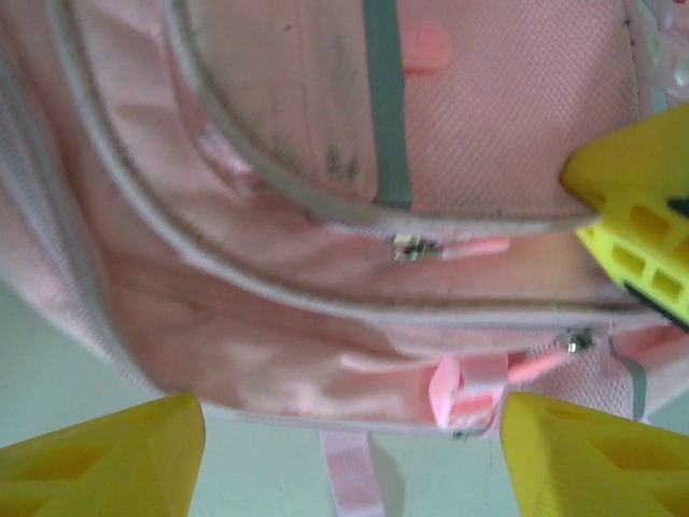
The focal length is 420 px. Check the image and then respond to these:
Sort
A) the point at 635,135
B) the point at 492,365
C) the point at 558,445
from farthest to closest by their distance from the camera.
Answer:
the point at 492,365 → the point at 635,135 → the point at 558,445

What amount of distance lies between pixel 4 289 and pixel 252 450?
0.402ft

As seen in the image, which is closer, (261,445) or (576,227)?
(576,227)

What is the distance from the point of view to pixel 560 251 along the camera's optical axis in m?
0.13

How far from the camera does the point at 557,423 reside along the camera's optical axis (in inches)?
2.91

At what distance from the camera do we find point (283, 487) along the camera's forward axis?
20.3 centimetres

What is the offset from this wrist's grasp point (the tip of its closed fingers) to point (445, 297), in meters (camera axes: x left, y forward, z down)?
(-0.026, 0.025, -0.024)

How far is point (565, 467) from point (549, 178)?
8.3 cm

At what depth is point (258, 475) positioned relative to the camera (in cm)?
19.9

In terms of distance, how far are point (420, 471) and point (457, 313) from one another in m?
0.16

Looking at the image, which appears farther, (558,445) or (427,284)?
(427,284)

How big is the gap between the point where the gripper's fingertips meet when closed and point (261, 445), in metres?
0.13

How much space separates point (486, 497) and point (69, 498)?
0.856 ft

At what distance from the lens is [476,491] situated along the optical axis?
253 mm

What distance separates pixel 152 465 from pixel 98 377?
0.12m

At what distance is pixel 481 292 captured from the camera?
122mm

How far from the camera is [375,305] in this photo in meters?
0.11

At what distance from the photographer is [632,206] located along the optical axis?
106 mm

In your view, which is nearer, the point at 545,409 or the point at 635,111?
the point at 545,409

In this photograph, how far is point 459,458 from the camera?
24.8 centimetres

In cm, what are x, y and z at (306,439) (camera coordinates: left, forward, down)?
(1.9, 20.9, 9.0)

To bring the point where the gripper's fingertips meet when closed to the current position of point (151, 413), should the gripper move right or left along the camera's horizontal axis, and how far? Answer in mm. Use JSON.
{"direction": "left", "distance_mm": 39}

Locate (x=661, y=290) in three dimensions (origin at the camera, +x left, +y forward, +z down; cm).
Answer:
(-8.5, 11.2, 0.9)

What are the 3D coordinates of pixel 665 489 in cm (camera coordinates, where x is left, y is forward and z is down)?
(-4.4, 5.7, 3.2)

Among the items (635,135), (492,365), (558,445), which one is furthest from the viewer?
(492,365)

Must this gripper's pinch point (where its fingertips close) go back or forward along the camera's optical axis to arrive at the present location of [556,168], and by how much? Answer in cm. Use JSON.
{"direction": "forward", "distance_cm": 3.2}
